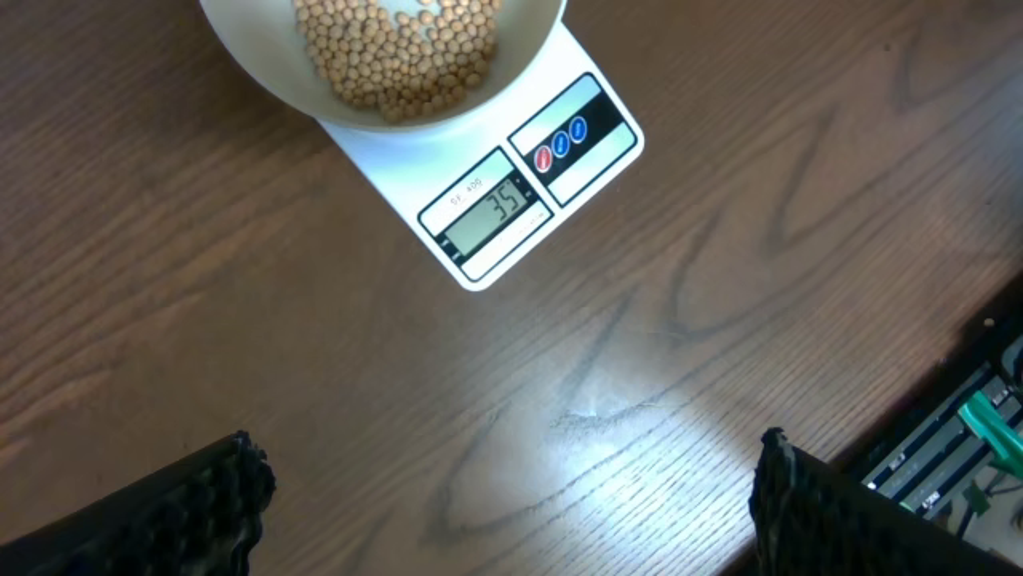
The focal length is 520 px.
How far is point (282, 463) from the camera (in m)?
0.328
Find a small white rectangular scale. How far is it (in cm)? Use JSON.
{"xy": [485, 181], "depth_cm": 31.7}
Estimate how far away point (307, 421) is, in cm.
32.9
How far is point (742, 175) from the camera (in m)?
0.355
